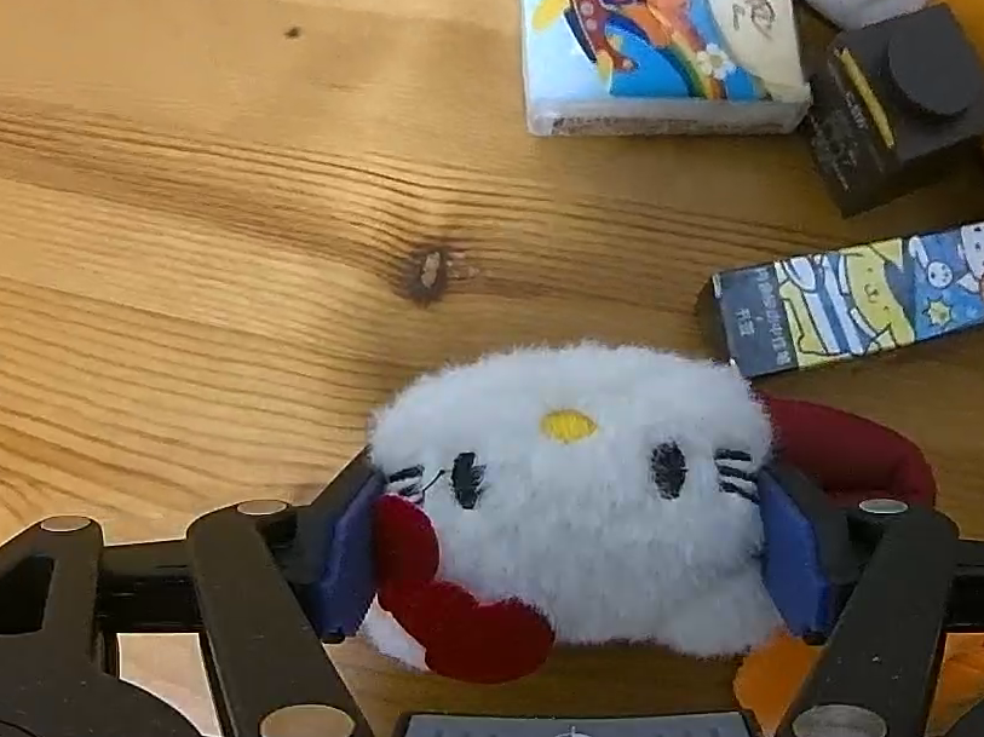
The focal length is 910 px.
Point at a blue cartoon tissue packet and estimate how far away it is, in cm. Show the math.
Pixel: (655, 32)
Opposite edges: (521, 33), (797, 31)
Size in the image = √((797 - 521)² + (33 - 31)²) = 276 px
Physical size ≈ 6.6 cm
Distance = focal length · physical size / size in the image = 910 · 6.6 / 276 = 21.8 cm
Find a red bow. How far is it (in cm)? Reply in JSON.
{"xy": [473, 629], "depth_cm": 12.2}
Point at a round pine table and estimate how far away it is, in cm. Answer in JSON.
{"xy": [118, 38], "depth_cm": 22.5}
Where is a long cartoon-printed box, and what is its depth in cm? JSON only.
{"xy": [977, 287], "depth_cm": 19.2}
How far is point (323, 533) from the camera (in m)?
0.11
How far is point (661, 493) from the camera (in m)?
0.13
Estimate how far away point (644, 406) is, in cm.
13.4
